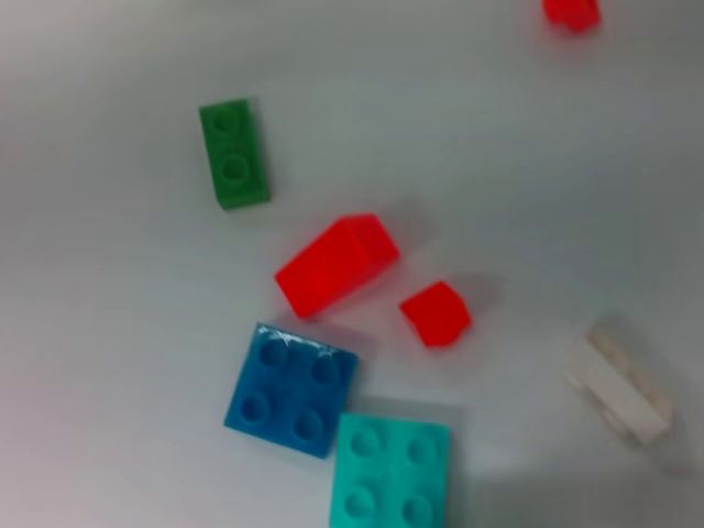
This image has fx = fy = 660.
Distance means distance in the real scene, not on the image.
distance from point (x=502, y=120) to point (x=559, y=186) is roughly 28 millimetres
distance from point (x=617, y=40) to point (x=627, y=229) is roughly 64 millimetres
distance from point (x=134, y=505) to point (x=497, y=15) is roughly 192 millimetres
